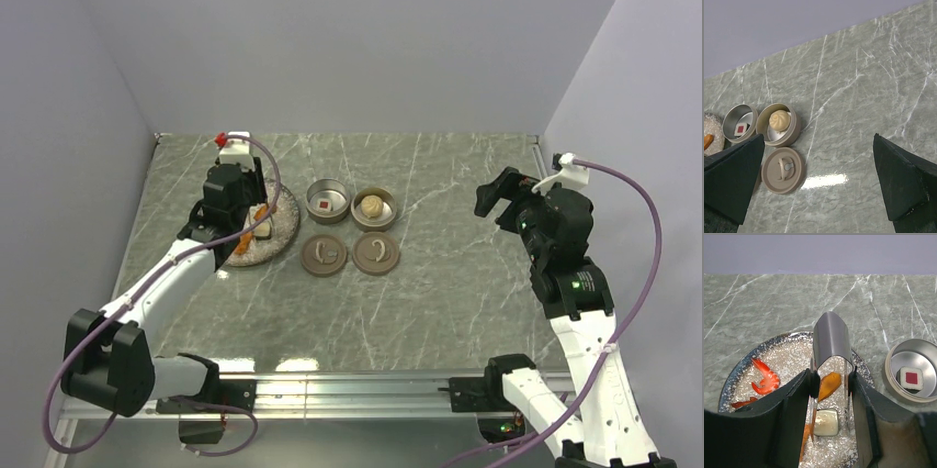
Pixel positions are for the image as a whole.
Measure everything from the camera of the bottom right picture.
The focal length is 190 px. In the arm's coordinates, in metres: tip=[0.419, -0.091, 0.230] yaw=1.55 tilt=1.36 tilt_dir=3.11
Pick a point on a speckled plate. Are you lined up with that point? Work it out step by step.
Speckled plate: pixel (741, 376)
Where the gripper would land, going straight down: (829, 414)
Error right in the image ≈ -0.165 m
Error up in the image ≈ 0.068 m
Image right, in the arm's axes = (cos(yaw), sin(yaw)) = (cos(1.55), sin(1.55)) = (0.021, 1.000)
Image up, in the arm's axes = (-sin(yaw), cos(yaw)) = (-1.000, 0.021)
Move = error right · image right + error up · image up = -0.165 · (0.021, 1.000) + 0.068 · (-1.000, 0.021) = (-0.071, -0.164) m
Goal = tip + move = (0.419, -0.091) + (-0.071, -0.164) = (0.348, -0.255) m
Distance to move = √((-0.071)² + (-0.164)²) = 0.179 m
Lined up (within 0.02 m)? 0.179 ≥ 0.02, so no
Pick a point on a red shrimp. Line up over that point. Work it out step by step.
Red shrimp: pixel (766, 377)
Where the gripper would land, going straight down: (829, 414)
Error right in the image ≈ -0.118 m
Error up in the image ≈ 0.064 m
Image right, in the arm's axes = (cos(yaw), sin(yaw)) = (cos(1.55), sin(1.55)) = (0.021, 1.000)
Image up, in the arm's axes = (-sin(yaw), cos(yaw)) = (-1.000, 0.021)
Move = error right · image right + error up · image up = -0.118 · (0.021, 1.000) + 0.064 · (-1.000, 0.021) = (-0.066, -0.117) m
Goal = tip + move = (0.419, -0.091) + (-0.066, -0.117) = (0.353, -0.208) m
Distance to move = √((-0.066)² + (-0.117)²) = 0.134 m
Already lined up (within 0.02 m)? 0.134 ≥ 0.02, so no
